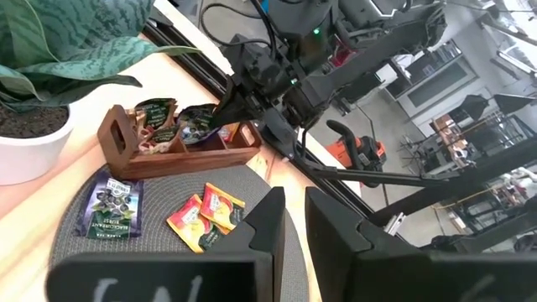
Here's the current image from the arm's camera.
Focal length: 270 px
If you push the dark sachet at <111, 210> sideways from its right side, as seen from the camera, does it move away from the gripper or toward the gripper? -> away from the gripper
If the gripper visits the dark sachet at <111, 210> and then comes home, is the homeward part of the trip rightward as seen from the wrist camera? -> yes
